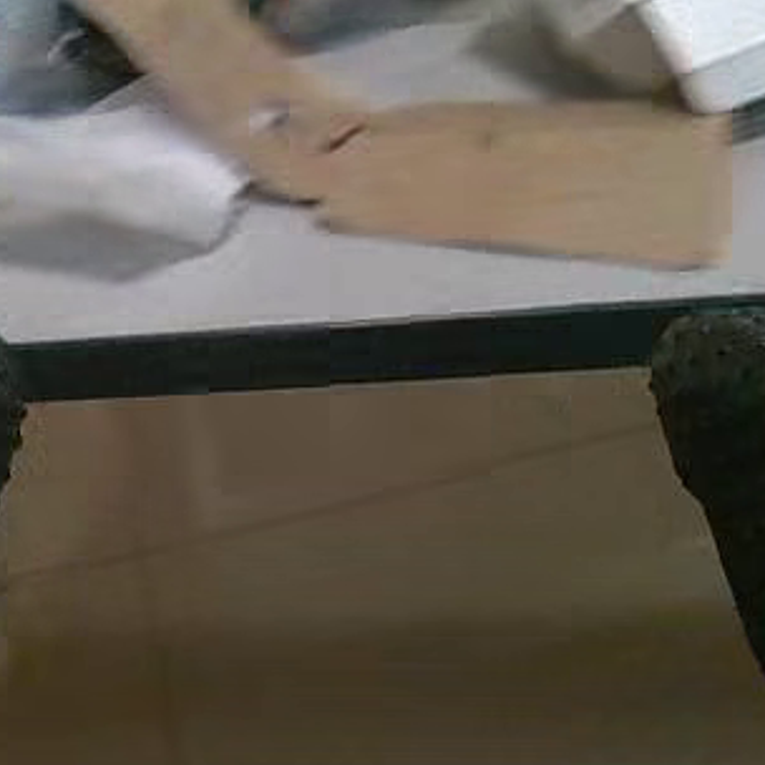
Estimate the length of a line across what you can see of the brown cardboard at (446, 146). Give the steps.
Actual size ~ 14.1 cm
Edges: (118, 44), (728, 235)
Apparent size = sqrt((728 - 118)**2 + (235 - 44)**2) = 639 px
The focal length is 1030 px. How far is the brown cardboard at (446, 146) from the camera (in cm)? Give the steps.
Distance from the camera = focal length * actual size / apparent size = 1030 * 14.1 / 639 = 22.7 cm
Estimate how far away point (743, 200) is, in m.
0.222
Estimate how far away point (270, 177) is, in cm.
24.2
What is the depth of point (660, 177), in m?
0.221
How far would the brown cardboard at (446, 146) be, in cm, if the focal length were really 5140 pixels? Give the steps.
Distance from the camera = focal length * actual size / apparent size = 5140 * 14.1 / 639 = 113.4 cm
